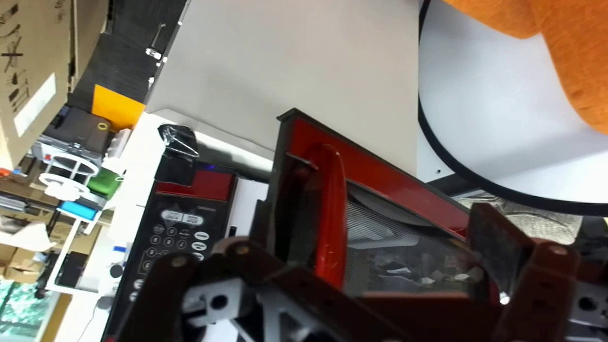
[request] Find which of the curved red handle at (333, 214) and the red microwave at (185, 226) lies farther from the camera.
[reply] the red microwave
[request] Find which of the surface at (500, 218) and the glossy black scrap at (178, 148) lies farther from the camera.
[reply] the glossy black scrap at (178, 148)
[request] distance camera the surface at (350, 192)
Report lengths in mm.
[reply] ~357 mm
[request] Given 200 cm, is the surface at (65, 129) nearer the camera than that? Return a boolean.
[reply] false
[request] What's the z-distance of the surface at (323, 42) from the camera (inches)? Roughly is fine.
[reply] ~26 in
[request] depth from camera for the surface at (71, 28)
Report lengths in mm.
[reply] ~1165 mm
